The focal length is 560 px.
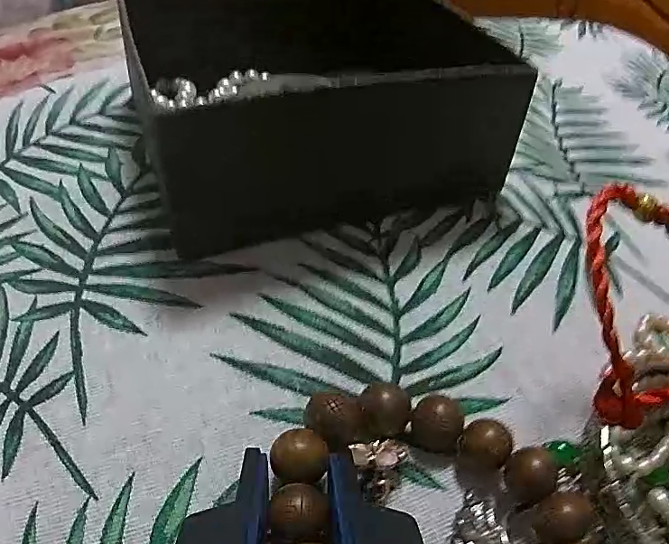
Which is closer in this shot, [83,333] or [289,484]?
[289,484]

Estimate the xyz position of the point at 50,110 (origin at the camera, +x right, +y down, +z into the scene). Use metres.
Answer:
(-0.136, -0.082, 0.238)

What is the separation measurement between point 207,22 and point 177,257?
0.13 meters

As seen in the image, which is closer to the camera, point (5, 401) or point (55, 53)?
point (5, 401)

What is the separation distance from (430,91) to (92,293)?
123mm

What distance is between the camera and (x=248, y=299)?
16.8cm

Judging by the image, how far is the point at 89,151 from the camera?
0.22m

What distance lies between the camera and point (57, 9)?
1.65 meters

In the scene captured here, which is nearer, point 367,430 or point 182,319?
point 367,430

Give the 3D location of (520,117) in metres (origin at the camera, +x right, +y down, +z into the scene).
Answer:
(0.067, -0.056, 0.187)

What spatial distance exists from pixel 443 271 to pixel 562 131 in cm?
13.1

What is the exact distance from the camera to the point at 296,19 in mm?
252

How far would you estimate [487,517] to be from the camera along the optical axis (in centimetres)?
11.6

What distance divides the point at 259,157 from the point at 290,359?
58 mm

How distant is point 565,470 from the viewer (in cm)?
13.0

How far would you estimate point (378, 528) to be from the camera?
9.0 cm

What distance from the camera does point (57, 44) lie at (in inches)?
38.72

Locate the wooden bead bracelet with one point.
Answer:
[441,482]
